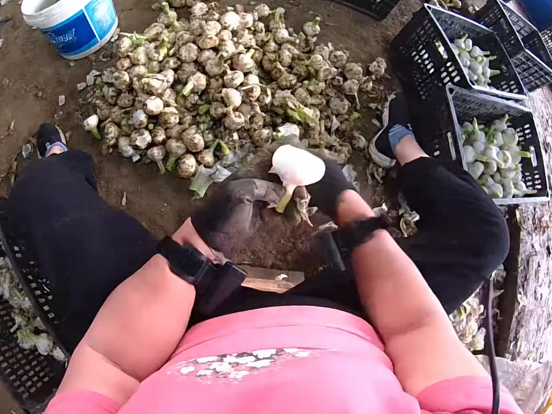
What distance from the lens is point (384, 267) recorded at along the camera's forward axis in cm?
32.7

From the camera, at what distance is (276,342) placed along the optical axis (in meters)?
0.242

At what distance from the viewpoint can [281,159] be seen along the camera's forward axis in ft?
1.011

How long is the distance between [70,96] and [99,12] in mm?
251

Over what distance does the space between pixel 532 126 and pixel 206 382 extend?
1035 mm

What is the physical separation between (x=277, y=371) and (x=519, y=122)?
962 mm

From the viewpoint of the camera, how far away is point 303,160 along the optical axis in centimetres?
31.2

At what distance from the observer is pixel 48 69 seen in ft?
1.892

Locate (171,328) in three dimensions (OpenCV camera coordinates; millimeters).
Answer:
(-111, 129, 266)

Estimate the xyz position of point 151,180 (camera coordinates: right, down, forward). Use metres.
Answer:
(-0.299, -0.063, 0.630)

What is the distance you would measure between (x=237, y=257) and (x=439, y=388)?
0.526 metres

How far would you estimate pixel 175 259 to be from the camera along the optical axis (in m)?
0.309

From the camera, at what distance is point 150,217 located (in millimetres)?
622

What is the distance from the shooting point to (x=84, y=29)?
1.689ft

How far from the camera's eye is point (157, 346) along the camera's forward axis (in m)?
0.250

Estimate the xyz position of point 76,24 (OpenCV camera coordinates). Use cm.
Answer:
(-51.4, -47.4, 47.3)
